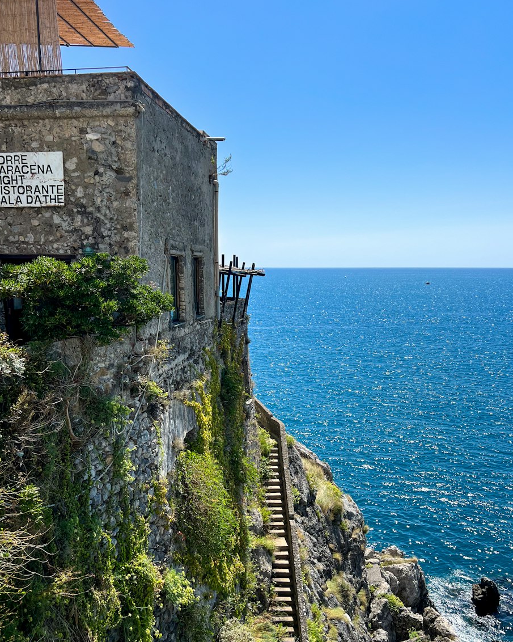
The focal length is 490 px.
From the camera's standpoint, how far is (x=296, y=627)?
51.5 feet

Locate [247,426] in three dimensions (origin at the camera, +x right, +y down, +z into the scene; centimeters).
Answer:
(-35, 431, 1967)

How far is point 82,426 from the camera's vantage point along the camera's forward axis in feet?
28.1

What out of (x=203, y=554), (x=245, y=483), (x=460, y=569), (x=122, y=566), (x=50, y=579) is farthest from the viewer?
(x=460, y=569)

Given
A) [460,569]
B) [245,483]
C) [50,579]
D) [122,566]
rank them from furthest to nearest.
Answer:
[460,569], [245,483], [122,566], [50,579]

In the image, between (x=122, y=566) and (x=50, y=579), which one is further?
(x=122, y=566)

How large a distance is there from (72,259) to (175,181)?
12.2 feet

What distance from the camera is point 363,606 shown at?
22536 millimetres

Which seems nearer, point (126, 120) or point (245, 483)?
point (126, 120)

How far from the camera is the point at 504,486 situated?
115 feet

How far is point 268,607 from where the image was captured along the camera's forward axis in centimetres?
1590

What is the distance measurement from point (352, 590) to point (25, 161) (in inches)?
842

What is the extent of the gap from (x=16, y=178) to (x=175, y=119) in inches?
167

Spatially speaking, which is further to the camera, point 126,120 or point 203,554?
point 203,554

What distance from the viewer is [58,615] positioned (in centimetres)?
746

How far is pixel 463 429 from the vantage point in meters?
44.2

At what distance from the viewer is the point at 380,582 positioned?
24.7m

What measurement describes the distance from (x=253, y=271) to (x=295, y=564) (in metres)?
11.4

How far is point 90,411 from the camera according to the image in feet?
28.6

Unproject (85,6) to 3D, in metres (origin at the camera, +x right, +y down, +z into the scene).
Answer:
(-3.95, -7.23, 11.33)

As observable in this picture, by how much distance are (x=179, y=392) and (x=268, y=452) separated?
33.2 ft

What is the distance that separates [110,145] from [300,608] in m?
15.1

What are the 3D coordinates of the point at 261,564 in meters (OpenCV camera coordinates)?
(0.17, 8.30, 16.35)
